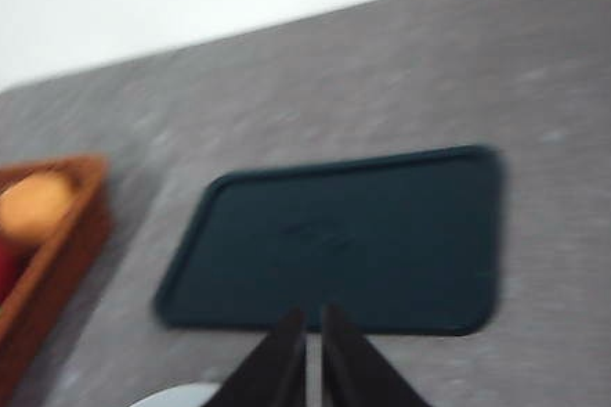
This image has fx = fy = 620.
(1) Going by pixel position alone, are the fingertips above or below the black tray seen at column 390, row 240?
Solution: In the photo, the fingertips are below the black tray seen at column 390, row 240.
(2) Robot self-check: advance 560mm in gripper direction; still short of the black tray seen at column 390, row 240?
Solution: No
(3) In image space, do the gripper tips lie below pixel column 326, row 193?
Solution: Yes.
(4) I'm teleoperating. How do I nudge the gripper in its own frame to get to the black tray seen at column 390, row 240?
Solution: Move 5.7cm to the right, 13.4cm down and 29.9cm forward.
